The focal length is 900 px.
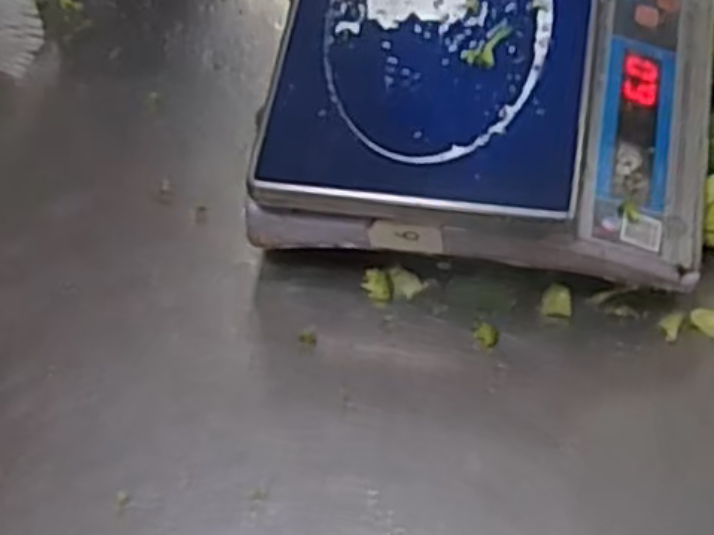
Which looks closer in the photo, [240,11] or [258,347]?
[258,347]

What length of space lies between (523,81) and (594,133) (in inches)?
2.28

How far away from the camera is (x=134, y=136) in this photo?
745 mm

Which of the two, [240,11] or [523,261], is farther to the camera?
[240,11]

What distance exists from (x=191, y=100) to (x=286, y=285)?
18.9 centimetres

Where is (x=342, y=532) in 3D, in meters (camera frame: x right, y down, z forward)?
(-0.010, 0.173, 0.565)

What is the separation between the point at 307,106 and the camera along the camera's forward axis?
60.2 cm

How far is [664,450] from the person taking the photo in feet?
1.891

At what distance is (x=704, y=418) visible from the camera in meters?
0.587

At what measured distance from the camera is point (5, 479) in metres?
0.610

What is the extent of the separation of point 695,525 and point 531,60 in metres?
0.320

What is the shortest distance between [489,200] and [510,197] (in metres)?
0.013

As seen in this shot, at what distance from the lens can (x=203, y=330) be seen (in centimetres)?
65.7

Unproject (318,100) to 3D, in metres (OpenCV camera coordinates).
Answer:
(-0.024, -0.105, 0.604)

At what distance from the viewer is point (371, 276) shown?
0.654 m

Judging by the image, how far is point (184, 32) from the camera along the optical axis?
79.2cm

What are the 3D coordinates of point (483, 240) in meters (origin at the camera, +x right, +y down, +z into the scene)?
(0.084, -0.016, 0.592)

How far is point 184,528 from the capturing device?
1.907ft

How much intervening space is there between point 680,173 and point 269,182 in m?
0.278

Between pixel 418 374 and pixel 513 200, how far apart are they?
141 millimetres
